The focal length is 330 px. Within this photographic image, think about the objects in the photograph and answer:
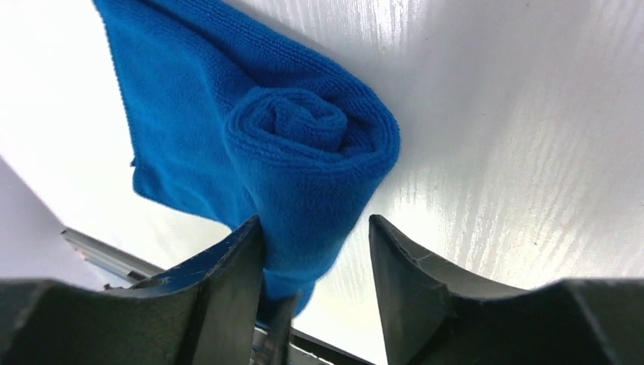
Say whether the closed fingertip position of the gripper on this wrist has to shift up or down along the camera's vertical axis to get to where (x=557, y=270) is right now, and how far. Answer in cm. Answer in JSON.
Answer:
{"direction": "down", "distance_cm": 2.2}

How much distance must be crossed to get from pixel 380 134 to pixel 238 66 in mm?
69

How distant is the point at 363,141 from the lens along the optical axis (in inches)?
4.94

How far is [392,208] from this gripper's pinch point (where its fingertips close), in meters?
0.044

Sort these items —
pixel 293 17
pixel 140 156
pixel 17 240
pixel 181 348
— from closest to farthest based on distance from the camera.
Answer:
1. pixel 181 348
2. pixel 293 17
3. pixel 140 156
4. pixel 17 240

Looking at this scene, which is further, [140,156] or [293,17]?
[140,156]

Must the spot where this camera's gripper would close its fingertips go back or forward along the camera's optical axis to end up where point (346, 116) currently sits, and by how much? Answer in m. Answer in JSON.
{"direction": "back", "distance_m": 0.023}

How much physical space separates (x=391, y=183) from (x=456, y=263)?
57 mm

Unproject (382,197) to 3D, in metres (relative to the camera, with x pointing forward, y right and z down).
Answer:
(0.168, 0.032, 0.007)

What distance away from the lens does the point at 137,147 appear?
0.223 meters

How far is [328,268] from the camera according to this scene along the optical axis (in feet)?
0.488

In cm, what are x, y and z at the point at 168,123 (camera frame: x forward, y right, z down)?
(18.8, -8.7, -3.5)

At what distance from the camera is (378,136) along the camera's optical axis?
4.89 inches

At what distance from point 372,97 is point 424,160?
0.123 ft

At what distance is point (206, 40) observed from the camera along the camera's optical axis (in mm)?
142

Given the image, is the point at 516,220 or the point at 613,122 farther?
the point at 516,220

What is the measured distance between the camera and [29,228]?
1.916 feet

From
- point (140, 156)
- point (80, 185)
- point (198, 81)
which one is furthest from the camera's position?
point (80, 185)

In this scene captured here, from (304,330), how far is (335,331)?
47mm

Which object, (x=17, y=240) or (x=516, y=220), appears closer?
(x=516, y=220)

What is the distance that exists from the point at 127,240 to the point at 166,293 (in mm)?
437

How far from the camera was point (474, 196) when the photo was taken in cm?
14.2

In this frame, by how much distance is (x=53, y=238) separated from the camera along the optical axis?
24.44 inches

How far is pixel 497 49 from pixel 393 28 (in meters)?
0.035

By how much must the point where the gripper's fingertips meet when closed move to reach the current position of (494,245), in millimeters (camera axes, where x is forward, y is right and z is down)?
(3, 83, 12)

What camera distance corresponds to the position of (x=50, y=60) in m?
0.242

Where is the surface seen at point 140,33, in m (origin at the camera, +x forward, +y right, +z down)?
(0.151, -0.083, -0.069)
